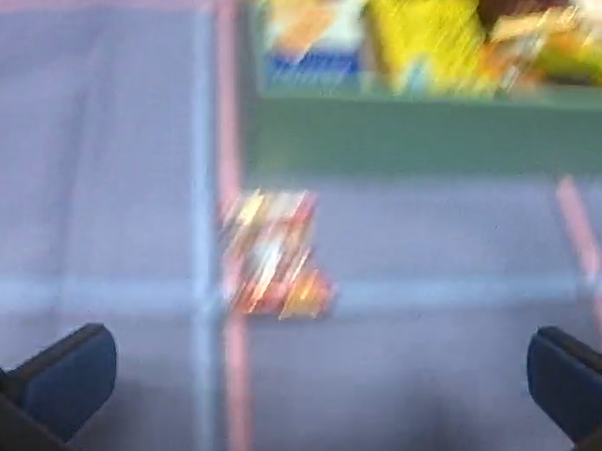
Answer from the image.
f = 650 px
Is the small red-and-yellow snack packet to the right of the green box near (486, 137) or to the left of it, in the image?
Left.
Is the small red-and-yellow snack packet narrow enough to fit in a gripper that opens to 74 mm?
Yep.
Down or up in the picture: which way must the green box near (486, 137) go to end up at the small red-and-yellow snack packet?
Down.
